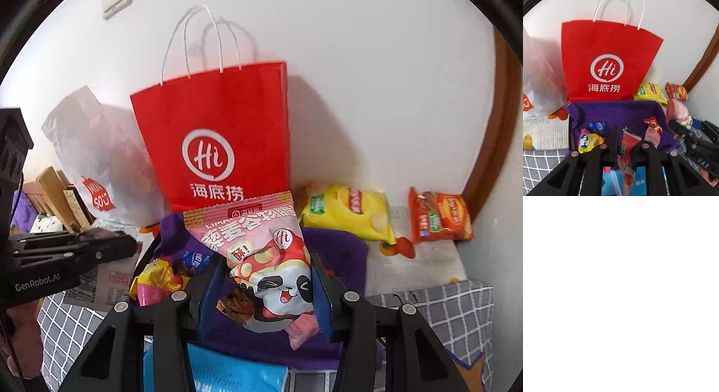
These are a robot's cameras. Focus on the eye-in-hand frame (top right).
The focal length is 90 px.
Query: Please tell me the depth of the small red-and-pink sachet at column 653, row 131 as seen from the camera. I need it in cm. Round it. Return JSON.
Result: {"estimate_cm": 27}
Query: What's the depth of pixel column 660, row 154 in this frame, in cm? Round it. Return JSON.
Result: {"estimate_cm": 7}
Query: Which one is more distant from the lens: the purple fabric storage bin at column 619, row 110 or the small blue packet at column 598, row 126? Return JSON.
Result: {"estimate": "purple fabric storage bin"}
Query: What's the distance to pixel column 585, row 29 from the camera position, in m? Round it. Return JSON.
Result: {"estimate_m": 0.13}
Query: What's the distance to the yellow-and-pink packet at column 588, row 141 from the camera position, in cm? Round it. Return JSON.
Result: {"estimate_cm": 17}
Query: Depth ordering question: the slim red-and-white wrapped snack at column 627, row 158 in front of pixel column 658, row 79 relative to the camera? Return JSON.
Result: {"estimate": true}
